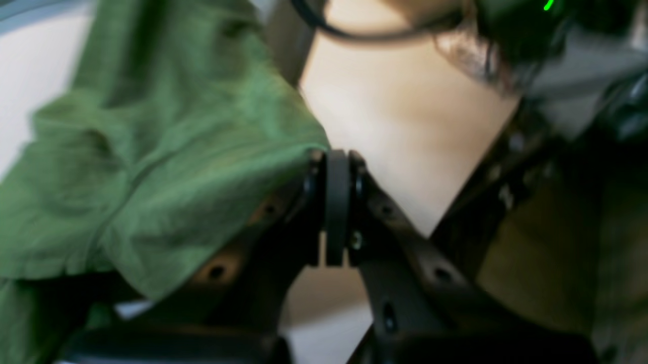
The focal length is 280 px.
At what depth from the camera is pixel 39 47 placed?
34.3 cm

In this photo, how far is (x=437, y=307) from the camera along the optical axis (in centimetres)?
5.6

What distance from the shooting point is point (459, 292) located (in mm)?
60

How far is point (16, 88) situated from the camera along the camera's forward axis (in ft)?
0.991

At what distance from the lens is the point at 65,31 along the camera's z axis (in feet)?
1.222

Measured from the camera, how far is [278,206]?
0.087 meters

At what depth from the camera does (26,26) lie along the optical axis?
0.357m
